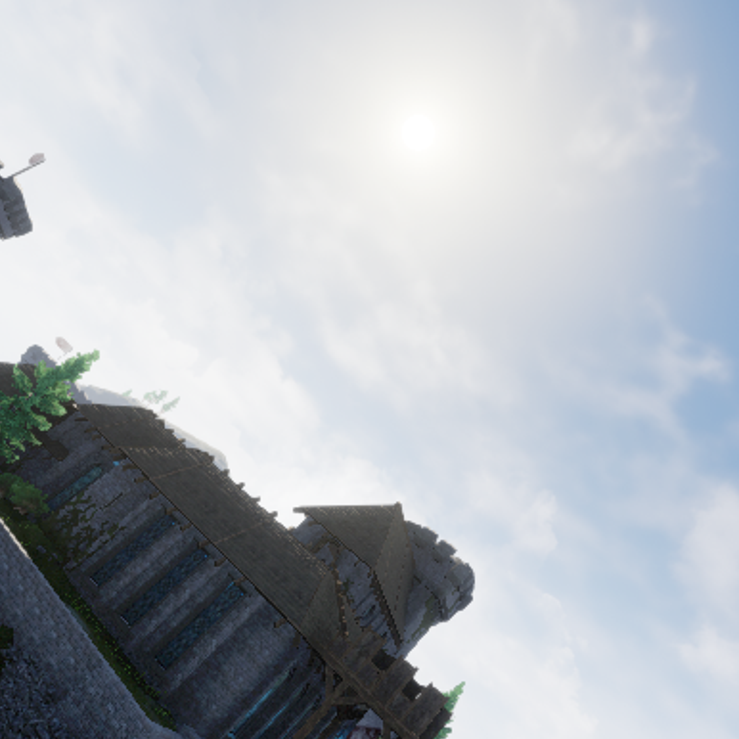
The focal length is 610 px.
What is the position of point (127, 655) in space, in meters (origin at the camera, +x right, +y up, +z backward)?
(-10.93, -13.25, -28.54)

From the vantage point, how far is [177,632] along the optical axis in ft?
95.8

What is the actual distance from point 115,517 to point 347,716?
52.9ft

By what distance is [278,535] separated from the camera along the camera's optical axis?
33.1 meters

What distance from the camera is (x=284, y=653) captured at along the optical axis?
1149 inches

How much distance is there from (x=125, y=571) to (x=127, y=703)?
951 cm

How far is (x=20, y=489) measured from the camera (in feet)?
118

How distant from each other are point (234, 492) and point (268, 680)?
1050 centimetres

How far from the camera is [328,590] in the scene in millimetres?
31900

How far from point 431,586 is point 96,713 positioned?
33.6 meters

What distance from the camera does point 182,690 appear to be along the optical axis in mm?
27502

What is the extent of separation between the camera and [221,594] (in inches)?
1189

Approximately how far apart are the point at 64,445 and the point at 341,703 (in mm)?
25814

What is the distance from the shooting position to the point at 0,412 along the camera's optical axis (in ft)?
110

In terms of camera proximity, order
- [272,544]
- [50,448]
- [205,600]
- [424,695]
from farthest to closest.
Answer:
[50,448], [272,544], [205,600], [424,695]

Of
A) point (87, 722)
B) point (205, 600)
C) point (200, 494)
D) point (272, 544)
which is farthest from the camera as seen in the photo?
point (200, 494)

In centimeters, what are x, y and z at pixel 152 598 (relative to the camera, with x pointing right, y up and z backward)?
(-1052, -1141, -3071)

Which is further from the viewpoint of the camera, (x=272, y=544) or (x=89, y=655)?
(x=272, y=544)

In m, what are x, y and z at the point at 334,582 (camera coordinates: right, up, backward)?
(-1.76, -11.67, -32.79)

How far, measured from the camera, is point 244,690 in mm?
27989

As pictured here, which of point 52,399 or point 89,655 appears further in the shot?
point 52,399

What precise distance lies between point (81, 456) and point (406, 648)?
104ft

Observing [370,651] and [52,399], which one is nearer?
[370,651]
